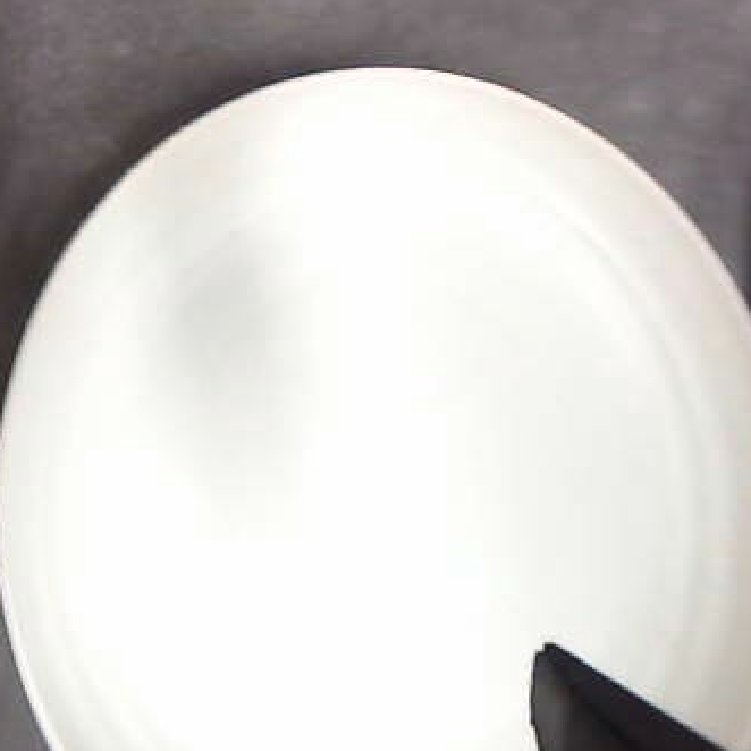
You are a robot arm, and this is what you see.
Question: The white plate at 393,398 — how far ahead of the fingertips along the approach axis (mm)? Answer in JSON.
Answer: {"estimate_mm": 137}

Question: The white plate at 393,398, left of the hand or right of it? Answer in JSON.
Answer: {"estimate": "right"}

